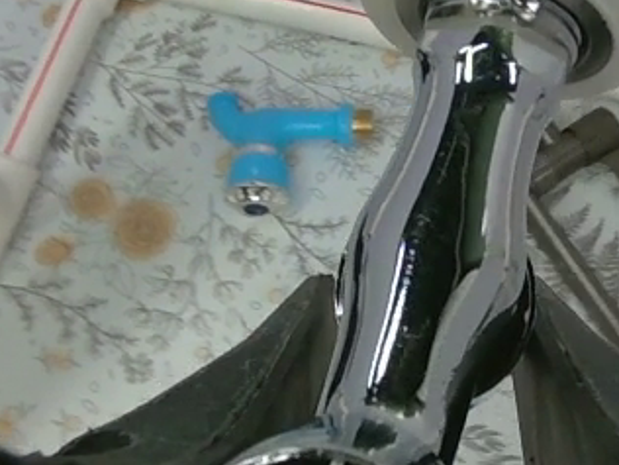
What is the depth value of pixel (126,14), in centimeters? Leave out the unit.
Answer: 55.5
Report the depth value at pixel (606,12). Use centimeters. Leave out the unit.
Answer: 8.4
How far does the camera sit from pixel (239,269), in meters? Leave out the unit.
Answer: 0.486
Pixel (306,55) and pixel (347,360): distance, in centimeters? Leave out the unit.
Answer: 46.1
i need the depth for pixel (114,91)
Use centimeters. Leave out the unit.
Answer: 53.7
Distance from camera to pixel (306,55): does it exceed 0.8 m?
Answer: no
